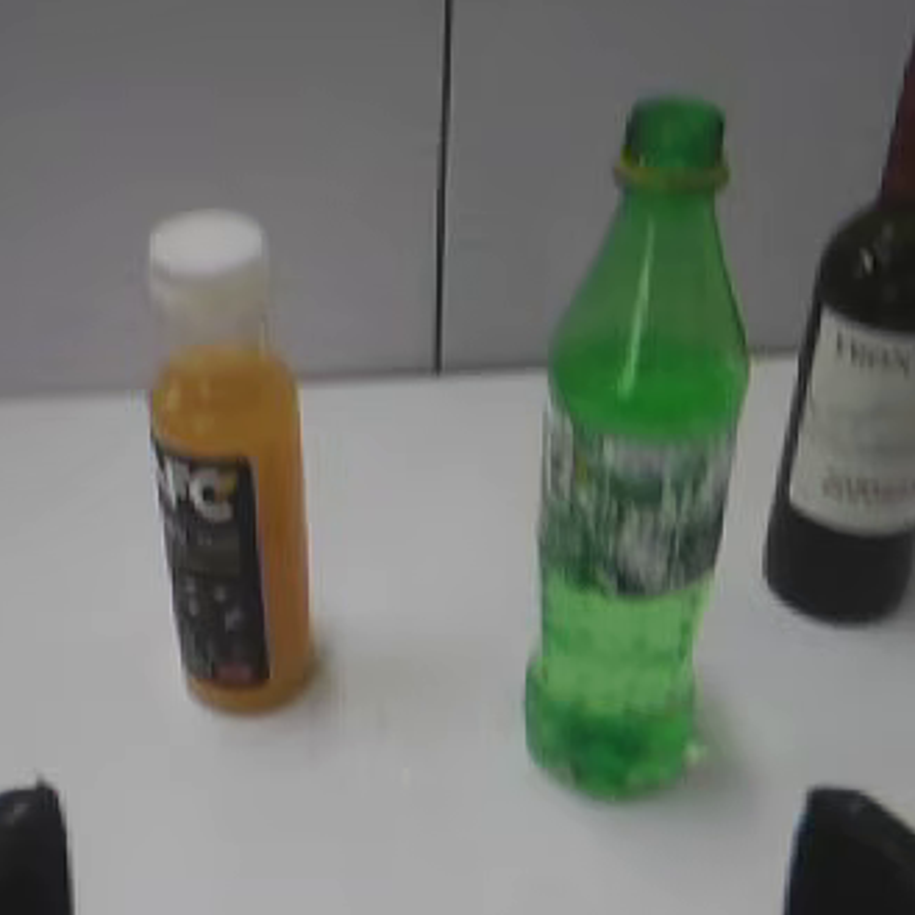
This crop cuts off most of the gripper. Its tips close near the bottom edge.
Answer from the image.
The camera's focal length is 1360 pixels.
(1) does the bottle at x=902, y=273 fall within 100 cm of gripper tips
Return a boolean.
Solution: true
